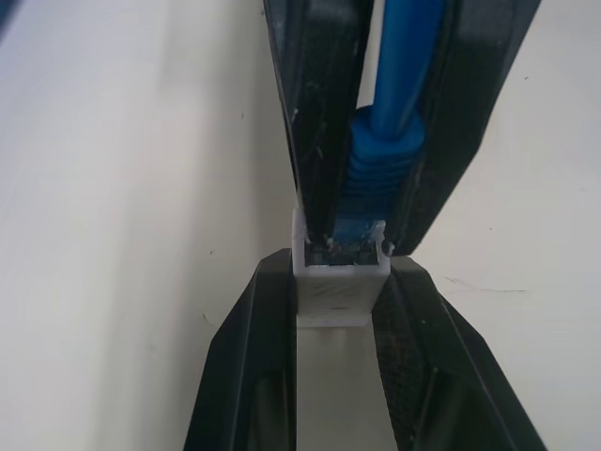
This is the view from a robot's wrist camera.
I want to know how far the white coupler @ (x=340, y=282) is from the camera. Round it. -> It's roughly 8cm from the lens.
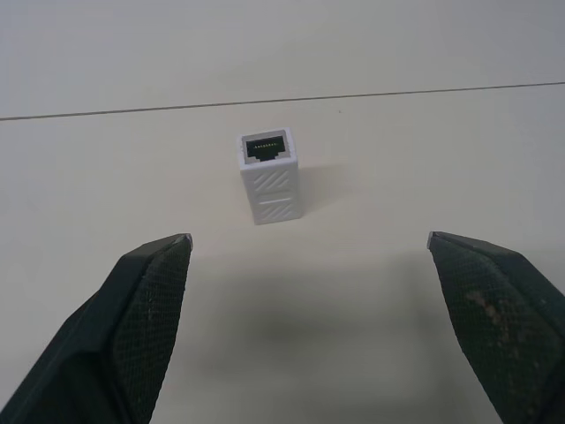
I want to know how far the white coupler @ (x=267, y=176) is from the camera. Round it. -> It's roughly 12cm from the lens.
